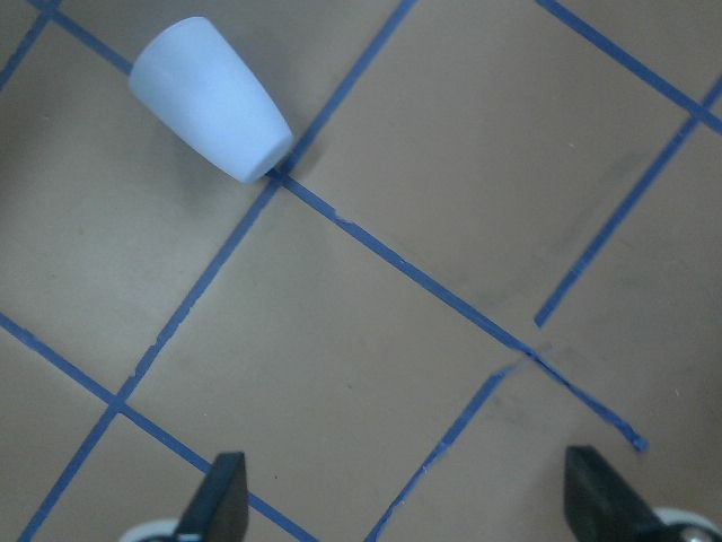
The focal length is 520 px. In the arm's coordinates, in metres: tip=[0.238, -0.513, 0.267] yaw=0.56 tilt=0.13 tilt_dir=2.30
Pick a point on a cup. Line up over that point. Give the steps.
Cup: at (188, 76)
Where the gripper would land: (388, 348)
Offset right in the image ≈ -0.136 m
Offset up in the image ≈ 0.201 m
Image right, in the arm's axes = (cos(yaw), sin(yaw)) = (cos(0.56), sin(0.56)) = (0.847, 0.531)
Image up, in the arm's axes = (-sin(yaw), cos(yaw)) = (-0.531, 0.847)
Move = offset right × image right + offset up × image up = -0.136 × (0.847, 0.531) + 0.201 × (-0.531, 0.847) = (-0.222, 0.098) m
New position = tip + move = (0.238, -0.513) + (-0.222, 0.098) = (0.016, -0.415) m
Length of the move = √((-0.222)² + 0.098²) = 0.243 m
Lined up to begin with (within 0.02 m)? 0.243 ≥ 0.02, so no
